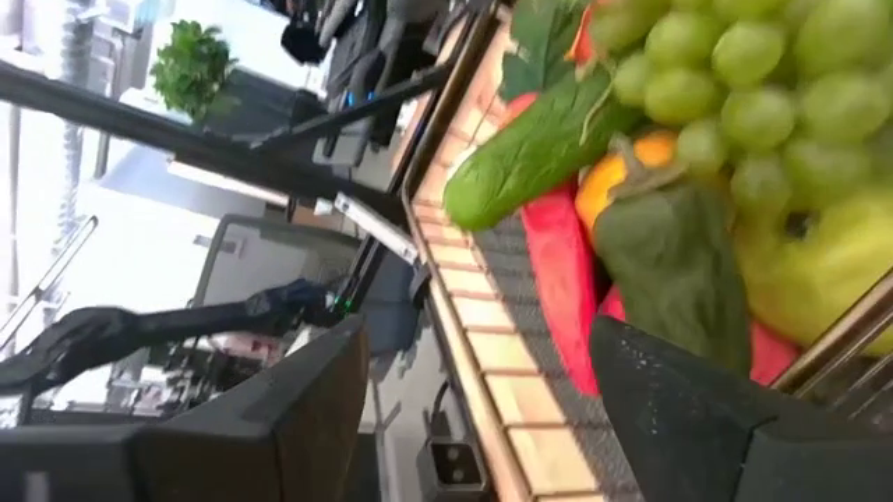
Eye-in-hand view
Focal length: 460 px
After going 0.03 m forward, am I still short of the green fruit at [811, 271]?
yes
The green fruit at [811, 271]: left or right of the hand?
right
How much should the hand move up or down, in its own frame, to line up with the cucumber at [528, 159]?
up: 0.026 m
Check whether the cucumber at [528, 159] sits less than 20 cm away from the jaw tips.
yes
